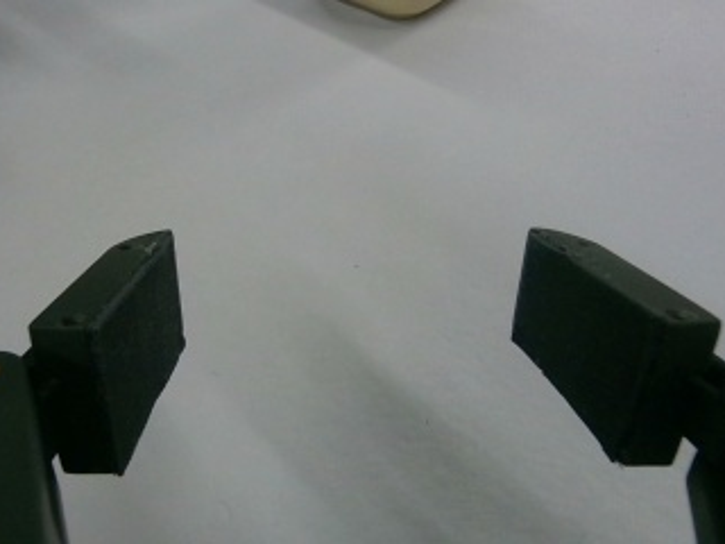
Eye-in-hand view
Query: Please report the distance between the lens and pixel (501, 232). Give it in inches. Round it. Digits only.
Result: 7
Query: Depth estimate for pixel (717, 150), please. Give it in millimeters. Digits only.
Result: 208
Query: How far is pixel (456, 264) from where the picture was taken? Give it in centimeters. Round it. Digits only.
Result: 18
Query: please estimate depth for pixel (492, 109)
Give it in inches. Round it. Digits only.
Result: 9
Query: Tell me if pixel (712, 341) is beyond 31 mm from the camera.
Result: yes
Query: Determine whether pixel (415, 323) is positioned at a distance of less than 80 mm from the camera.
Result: no
